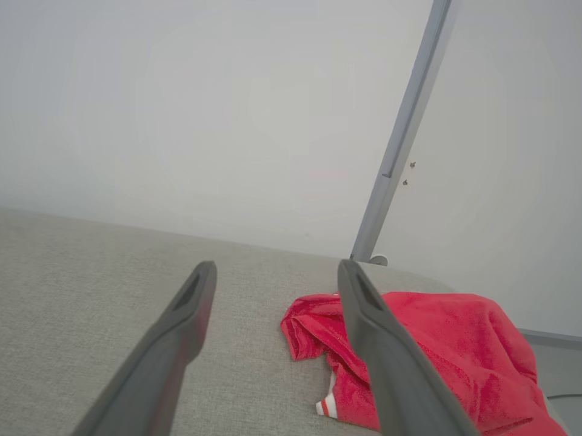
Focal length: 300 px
[request] Guess how far the spot at pixel <328, 395> is from the lens. Answer in cm.
[reply] ~23.1cm
[request] Guess how far the spot at pixel <330, 358> is from the lens. Answer in cm.
[reply] ~26.4cm
[request] Guess how far the spot at pixel <32, 42> is from the lens. Answer in cm.
[reply] ~44.9cm
[request] Guess how far the spot at pixel <473, 367> is from the lens. Answer in cm.
[reply] ~20.9cm
[request] Guess how far the spot at pixel <349, 383> is from the lens. Answer in cm.
[reply] ~23.6cm
[request] Guess how far the spot at pixel <521, 43> is from the lens. Answer in cm.
[reply] ~56.7cm
[request] What's the depth of the spot at pixel <17, 399> in this frame, in cm?
[reply] ~19.3cm
[request] Find the distance between the spot at pixel <17, 399> and the spot at pixel <32, 42>. Answer in cm.
[reply] ~54.7cm
